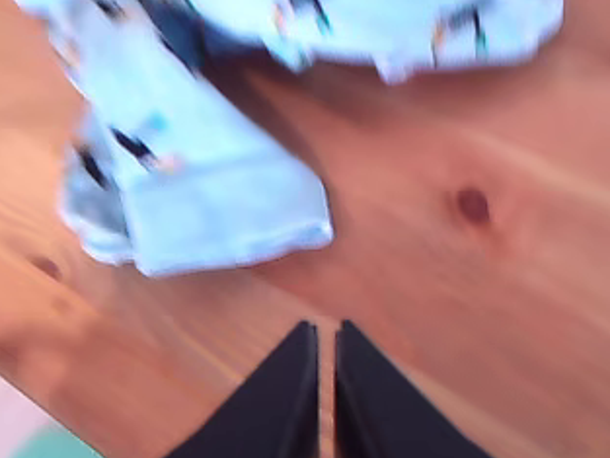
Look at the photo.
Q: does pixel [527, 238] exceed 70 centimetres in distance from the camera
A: No
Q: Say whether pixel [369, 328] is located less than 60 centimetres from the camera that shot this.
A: Yes
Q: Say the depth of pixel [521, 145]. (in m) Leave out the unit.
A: 0.332
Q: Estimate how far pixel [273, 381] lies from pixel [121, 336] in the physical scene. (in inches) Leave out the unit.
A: 9.8
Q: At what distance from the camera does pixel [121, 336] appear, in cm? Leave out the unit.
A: 35.0
